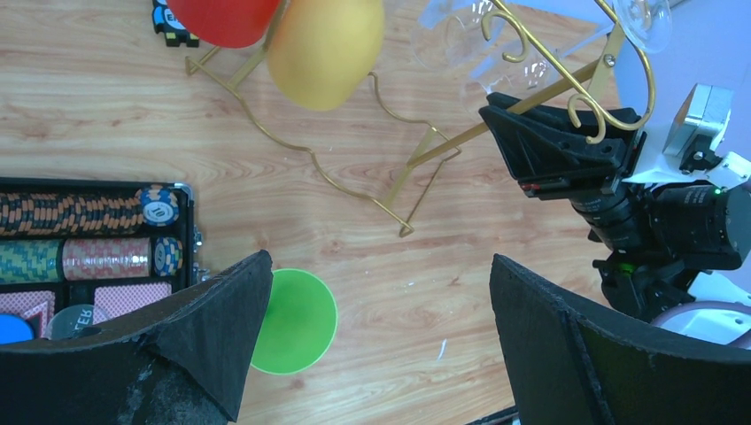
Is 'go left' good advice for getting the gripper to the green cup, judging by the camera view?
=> yes
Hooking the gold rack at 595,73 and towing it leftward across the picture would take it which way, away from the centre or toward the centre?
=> toward the centre
